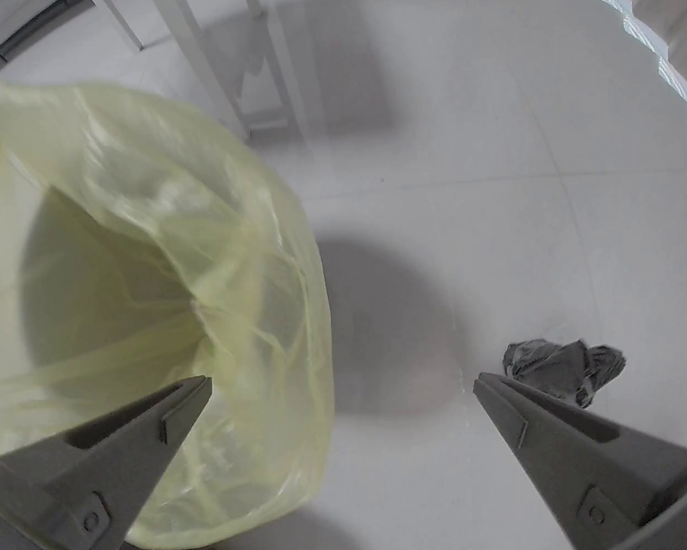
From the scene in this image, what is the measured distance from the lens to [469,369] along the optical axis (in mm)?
355

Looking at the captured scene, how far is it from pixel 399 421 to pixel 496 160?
1.324 feet

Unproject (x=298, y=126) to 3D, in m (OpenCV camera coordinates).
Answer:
(-0.074, -0.239, 0.422)

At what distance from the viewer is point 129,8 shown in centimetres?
54.7

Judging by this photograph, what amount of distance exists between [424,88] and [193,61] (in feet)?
1.212

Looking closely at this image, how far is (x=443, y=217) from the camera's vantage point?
1.269 feet

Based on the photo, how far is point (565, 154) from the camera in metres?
0.391

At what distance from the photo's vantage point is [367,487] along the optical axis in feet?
1.105

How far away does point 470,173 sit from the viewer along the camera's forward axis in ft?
1.294

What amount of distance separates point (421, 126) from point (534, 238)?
0.247 m

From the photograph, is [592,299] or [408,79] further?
[408,79]

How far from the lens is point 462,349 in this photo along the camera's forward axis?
0.359 metres

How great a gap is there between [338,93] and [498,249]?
360 millimetres

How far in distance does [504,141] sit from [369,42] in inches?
12.59

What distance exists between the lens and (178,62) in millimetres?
473

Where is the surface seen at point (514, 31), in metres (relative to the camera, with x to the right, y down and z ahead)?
(0.392, -0.532, 0.442)

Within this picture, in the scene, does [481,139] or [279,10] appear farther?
[279,10]

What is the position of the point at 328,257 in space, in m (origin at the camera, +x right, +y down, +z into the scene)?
(-0.021, -0.023, 0.388)

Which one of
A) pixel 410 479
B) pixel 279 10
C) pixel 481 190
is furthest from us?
pixel 279 10

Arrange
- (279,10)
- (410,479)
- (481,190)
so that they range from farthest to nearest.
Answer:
(279,10), (481,190), (410,479)

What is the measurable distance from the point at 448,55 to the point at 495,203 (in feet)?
1.038

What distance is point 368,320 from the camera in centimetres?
37.2

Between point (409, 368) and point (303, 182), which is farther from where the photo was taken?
point (303, 182)
